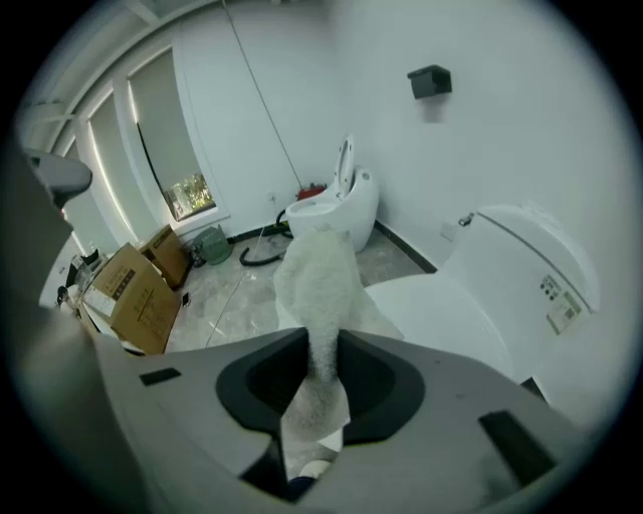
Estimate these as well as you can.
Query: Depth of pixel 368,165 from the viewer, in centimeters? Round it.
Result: 126 centimeters
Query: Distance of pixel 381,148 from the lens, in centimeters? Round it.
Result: 100 centimeters
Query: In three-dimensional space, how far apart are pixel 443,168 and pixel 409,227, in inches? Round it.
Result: 19 inches
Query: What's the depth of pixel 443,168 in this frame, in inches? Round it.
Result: 23 inches
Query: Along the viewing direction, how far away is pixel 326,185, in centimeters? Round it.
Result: 150 centimeters
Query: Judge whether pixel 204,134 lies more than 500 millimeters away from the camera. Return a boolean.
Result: true
